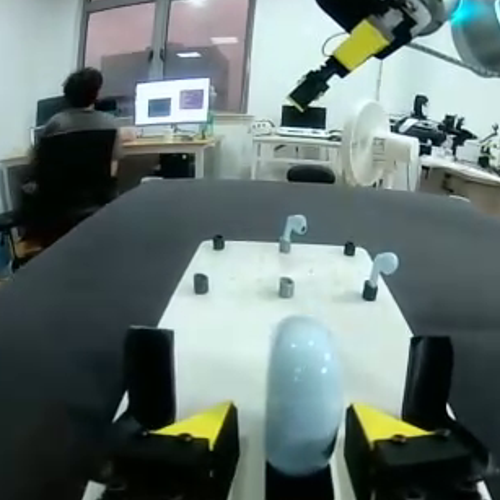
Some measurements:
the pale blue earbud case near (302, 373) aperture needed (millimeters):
23
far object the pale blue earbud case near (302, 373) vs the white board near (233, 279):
white board
